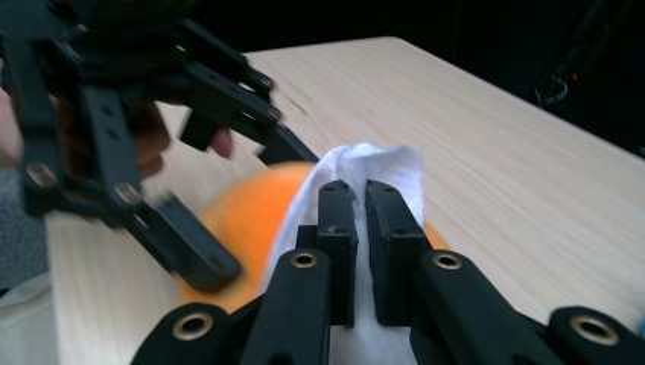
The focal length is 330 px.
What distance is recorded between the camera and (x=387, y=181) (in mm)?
126

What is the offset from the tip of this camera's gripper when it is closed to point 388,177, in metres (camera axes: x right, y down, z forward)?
(0.016, -0.008, 0.013)

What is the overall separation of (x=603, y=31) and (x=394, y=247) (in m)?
2.050

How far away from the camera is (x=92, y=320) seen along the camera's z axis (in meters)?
0.195

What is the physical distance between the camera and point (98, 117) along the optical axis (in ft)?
0.391

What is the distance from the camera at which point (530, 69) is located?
147.2 centimetres

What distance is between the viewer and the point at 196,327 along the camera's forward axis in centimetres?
5.7

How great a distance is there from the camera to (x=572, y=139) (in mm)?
433

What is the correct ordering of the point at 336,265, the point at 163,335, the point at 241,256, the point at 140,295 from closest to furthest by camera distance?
the point at 163,335 < the point at 336,265 < the point at 241,256 < the point at 140,295

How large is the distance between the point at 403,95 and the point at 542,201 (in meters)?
0.232

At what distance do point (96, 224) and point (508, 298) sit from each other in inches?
12.20

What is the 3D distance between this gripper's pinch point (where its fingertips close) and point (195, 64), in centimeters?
10.9

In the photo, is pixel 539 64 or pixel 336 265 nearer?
pixel 336 265

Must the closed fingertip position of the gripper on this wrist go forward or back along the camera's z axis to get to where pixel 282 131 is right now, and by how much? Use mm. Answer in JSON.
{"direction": "forward", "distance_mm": 61}

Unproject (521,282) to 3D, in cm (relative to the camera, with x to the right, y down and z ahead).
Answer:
(15.2, 7.6, 25.0)

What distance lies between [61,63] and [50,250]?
0.547 ft

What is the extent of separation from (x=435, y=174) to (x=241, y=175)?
0.643 ft

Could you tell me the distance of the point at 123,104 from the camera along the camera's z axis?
0.456ft

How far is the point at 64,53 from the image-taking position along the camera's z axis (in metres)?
0.120

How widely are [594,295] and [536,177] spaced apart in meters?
0.146

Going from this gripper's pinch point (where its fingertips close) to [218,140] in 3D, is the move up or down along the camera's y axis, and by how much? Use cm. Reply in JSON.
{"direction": "up", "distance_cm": 3.1}

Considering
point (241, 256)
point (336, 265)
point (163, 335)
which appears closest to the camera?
point (163, 335)

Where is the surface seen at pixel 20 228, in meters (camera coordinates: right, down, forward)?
(-0.931, 0.144, 1.014)

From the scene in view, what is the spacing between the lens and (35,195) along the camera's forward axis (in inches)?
3.92

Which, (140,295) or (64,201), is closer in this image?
(64,201)

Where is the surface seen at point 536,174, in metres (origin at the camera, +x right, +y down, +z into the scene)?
(0.237, -0.009, 0.363)

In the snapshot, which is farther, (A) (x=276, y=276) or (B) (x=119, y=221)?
(B) (x=119, y=221)
